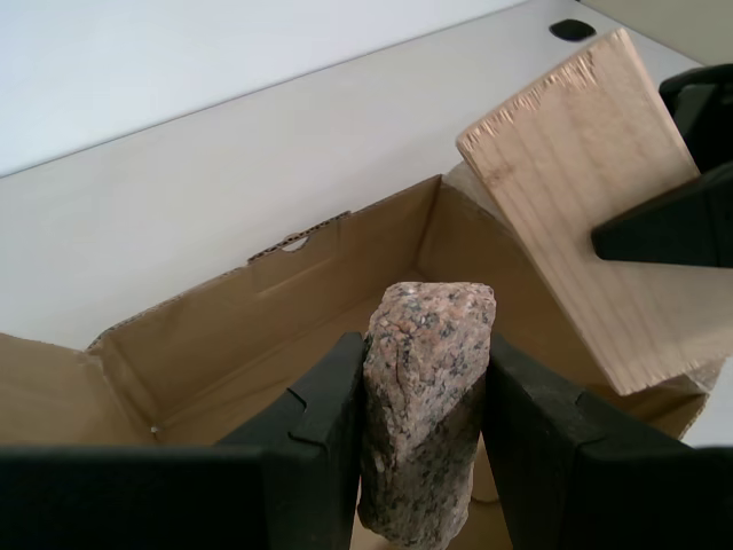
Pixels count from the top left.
From the camera, how far is the spot at pixel [375, 264] (cm)? Return JSON.
Answer: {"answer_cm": 32.8}
From the camera, how far is the spot at pixel [447, 149] (cm)? Return JSON.
Answer: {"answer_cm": 49.9}
From the camera, how far is the spot at pixel [651, 325] (cm)? Return JSON.
Answer: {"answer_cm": 17.2}
From the camera, how far is the spot at pixel [694, 401] (cm)? Return JSON.
Answer: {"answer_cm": 23.3}
From the camera, how far is the spot at pixel [214, 284] (cm)? Return JSON.
Answer: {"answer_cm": 23.3}
From the camera, how far is the spot at pixel [695, 252] (cm)? Return JSON.
Answer: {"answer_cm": 14.7}
Find the distance between the spot at pixel [356, 178] and the camera. Measure in cm. Return JSON.
Answer: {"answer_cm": 45.2}
how far the spot at pixel [651, 325] from the spot at pixel [214, 284]
Measure in cm. Return JSON.
Answer: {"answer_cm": 19.9}
